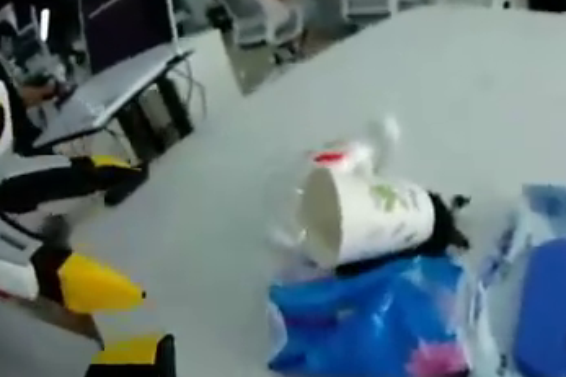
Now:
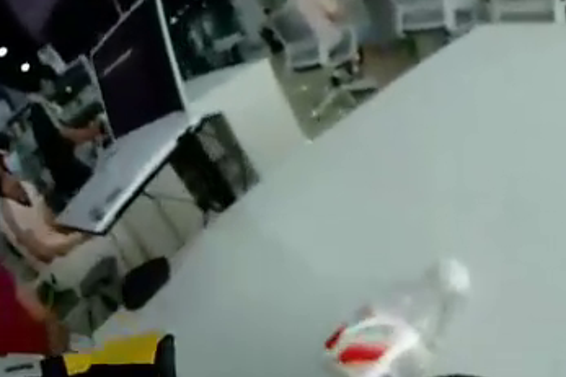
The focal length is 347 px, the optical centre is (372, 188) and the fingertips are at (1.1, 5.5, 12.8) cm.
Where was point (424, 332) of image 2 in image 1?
[371, 157]
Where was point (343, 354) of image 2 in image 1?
[317, 158]
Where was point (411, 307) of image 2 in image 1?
[361, 140]
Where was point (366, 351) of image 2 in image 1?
[333, 155]
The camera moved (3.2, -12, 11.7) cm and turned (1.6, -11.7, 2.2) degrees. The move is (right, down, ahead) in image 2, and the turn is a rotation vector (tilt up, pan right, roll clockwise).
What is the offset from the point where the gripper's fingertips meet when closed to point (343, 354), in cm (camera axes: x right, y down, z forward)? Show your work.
In image 1: (317, 158)
Lens distortion: too large to triangulate
Depth by eye ≈ 19.8 cm
Right of the camera ≈ -1.8 cm
Down from the camera ≈ 10.4 cm
Offset = (right, down, depth) − fingertips = (-1.8, 10.4, 19.8) − (1.1, 5.5, 12.8) = (-2.9, 4.9, 7.0) cm
If I closed now, would that point be between the fingertips? no
